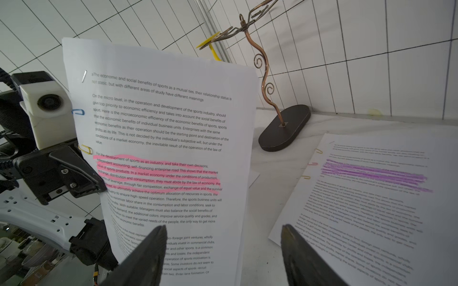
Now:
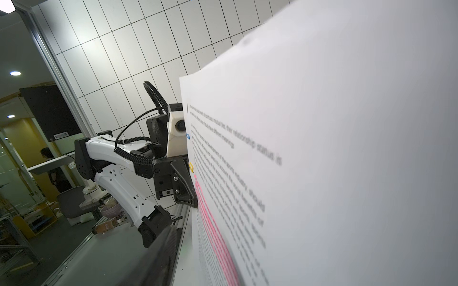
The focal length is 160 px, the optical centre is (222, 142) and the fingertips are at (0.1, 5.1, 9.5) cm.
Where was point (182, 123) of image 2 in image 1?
[49, 99]
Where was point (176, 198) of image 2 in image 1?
[74, 193]
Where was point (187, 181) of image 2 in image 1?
[83, 168]
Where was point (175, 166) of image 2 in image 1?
[58, 157]
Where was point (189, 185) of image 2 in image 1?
[87, 172]
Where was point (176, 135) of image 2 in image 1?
[44, 117]
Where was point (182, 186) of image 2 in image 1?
[78, 176]
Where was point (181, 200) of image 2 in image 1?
[83, 192]
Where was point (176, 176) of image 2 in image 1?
[65, 168]
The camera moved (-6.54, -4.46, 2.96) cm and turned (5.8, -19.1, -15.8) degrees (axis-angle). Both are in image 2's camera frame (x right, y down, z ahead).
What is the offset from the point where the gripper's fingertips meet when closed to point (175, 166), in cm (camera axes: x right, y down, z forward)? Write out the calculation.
Match in image 1: (58, 157)
Lens distortion: small
Without the rotation = (58, 157) rotated by (-5.8, 19.1, 15.8) degrees = (141, 139)
Parallax in x = 141 − 175 = -34 px
Pixels from centre = 141 − 222 = -81 px
Depth = (focal length × move right − pixels from centre × move ahead) / parallax = (160 × (-6.54) − (-81) × 2.96) / (-34) = (-1046.4 − (-239.76)) / (-34) = -806.64 / (-34) = 23.7 cm
Right of the camera ≈ -7.0 cm
Down from the camera ≈ 3.4 cm
From the fingertips = (right, down, depth) − fingertips = (-7.0, 3.4, 23.7) − (0.1, 5.1, 9.5) = (-7.1, -1.7, 14.2) cm
Between the fingers? no
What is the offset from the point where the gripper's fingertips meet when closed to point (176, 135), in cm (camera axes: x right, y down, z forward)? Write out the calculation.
Match in image 1: (44, 117)
Lens distortion: small
Without the rotation = (44, 117) rotated by (-5.8, 19.1, 15.8) degrees = (143, 108)
Parallax in x = 143 − 176 = -33 px
Pixels from centre = 143 − 222 = -79 px
Depth = (focal length × move right − pixels from centre × move ahead) / parallax = (160 × (-6.54) − (-79) × 2.96) / (-33) = (-1046.4 − (-233.84)) / (-33) = -812.56 / (-33) = 24.6 cm
Right of the camera = (x − centre x) × depth / focal length = (176 − 222) × 24.6 / 160 = -7.1 cm
Down from the camera = (y − centre y) × depth / focal length = (135 − 142) × 24.6 / 160 = -1.1 cm
From the fingertips = (right, down, depth) − fingertips = (-7.1, -1.1, 24.6) − (0.1, 5.1, 9.5) = (-7.2, -6.2, 15.1) cm
Between the fingers? no
